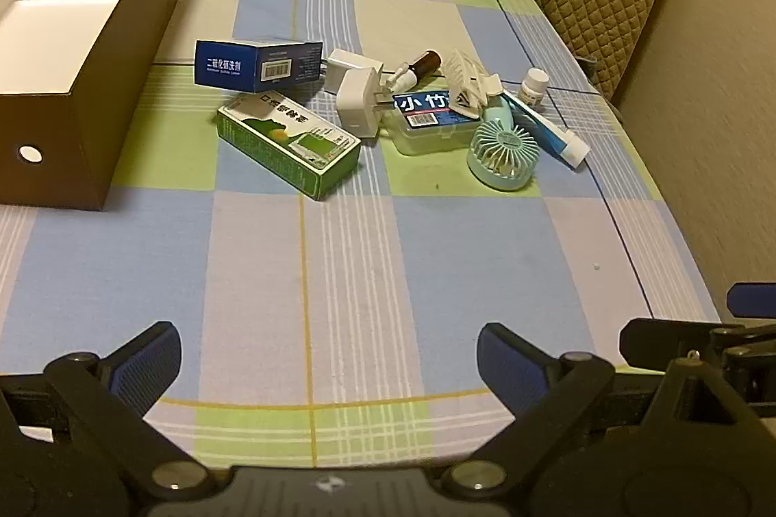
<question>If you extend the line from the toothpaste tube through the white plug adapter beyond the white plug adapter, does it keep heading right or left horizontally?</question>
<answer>left</answer>
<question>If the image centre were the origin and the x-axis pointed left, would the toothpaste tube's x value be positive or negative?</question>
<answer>negative</answer>
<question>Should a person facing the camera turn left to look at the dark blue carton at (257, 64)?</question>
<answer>no</answer>
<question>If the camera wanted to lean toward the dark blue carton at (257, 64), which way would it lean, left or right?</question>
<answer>left</answer>
